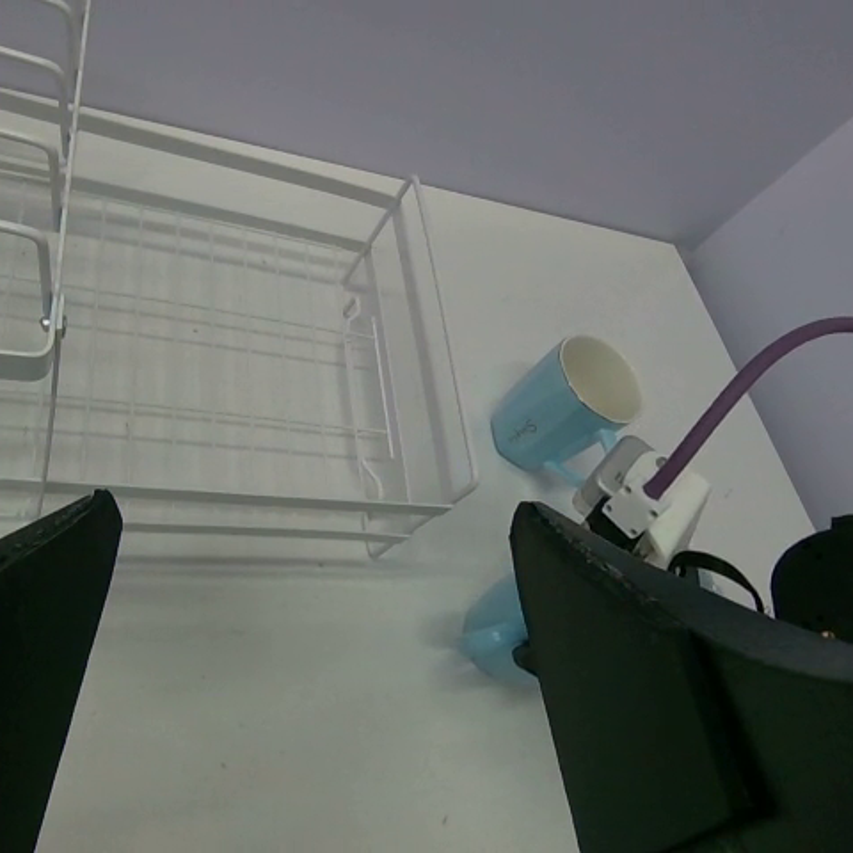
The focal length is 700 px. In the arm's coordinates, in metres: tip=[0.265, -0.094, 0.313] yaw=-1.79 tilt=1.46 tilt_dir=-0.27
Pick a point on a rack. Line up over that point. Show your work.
Rack: pixel (233, 363)
Spot straight below the gripper: (100, 729)
Error right in the picture ≈ 0.050 m
Error up in the picture ≈ 0.267 m
Picture right, in the arm's axes = (cos(yaw), sin(yaw)) = (cos(-1.79), sin(-1.79)) = (-0.217, -0.976)
Picture up, in the arm's axes = (-sin(yaw), cos(yaw)) = (0.976, -0.217)
Move = error right × picture right + error up × picture up = 0.050 × (-0.217, -0.976) + 0.267 × (0.976, -0.217) = (0.250, -0.107) m
New position = tip + move = (0.265, -0.094) + (0.250, -0.107) = (0.515, -0.201) m
Distance to move = √(0.250² + (-0.107)²) = 0.272 m
Lined up to begin with (within 0.02 m)? 0.272 ≥ 0.02, so no
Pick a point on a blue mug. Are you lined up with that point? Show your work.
Blue mug: pixel (569, 416)
Spot straight below the gripper: (100, 729)
Error right in the picture ≈ 0.290 m
Error up in the picture ≈ 0.231 m
Picture right, in the arm's axes = (cos(yaw), sin(yaw)) = (cos(-1.79), sin(-1.79)) = (-0.217, -0.976)
Picture up, in the arm's axes = (-sin(yaw), cos(yaw)) = (0.976, -0.217)
Move = error right × picture right + error up × picture up = 0.290 × (-0.217, -0.976) + 0.231 × (0.976, -0.217) = (0.163, -0.333) m
New position = tip + move = (0.265, -0.094) + (0.163, -0.333) = (0.428, -0.427) m
Distance to move = √(0.163² + (-0.333)²) = 0.371 m
Lined up (within 0.02 m)? 0.371 ≥ 0.02, so no
